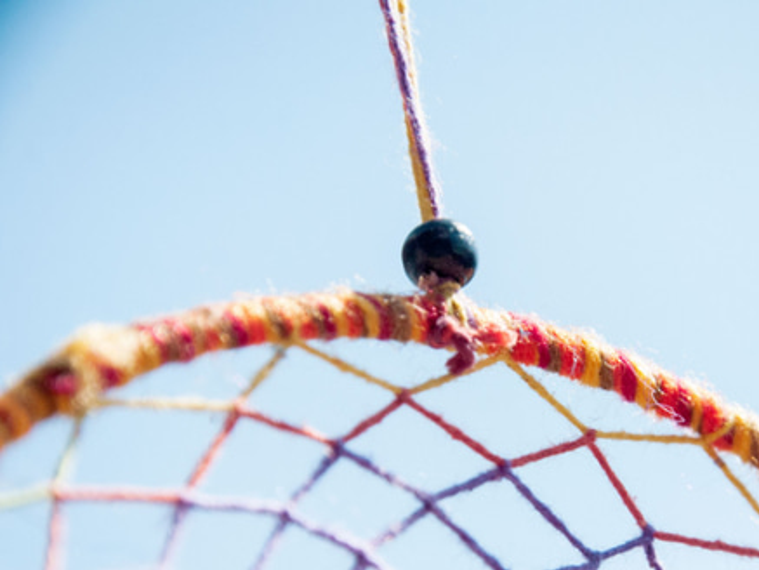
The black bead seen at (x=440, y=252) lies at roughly 17.7 cm from the camera.
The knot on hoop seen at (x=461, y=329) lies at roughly 17.5 cm from the camera.
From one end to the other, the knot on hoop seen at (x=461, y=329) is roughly 1.2 cm.
